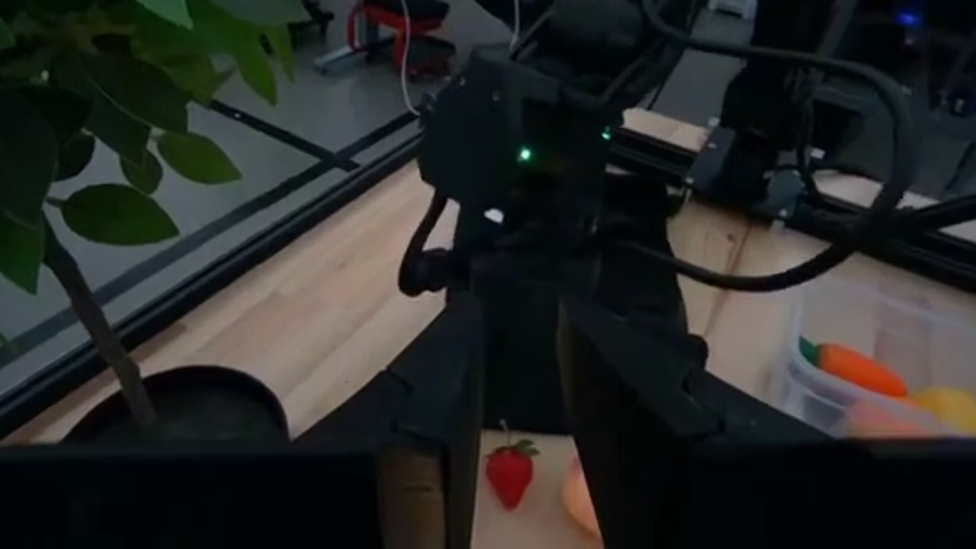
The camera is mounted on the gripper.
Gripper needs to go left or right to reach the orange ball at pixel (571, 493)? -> Right
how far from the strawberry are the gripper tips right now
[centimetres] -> ~32.0 cm
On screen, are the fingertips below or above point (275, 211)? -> Below
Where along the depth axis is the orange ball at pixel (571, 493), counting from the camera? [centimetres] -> ~37.7 cm
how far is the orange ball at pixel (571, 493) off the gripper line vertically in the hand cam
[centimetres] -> 23.5 cm down
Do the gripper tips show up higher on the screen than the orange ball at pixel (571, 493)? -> Yes
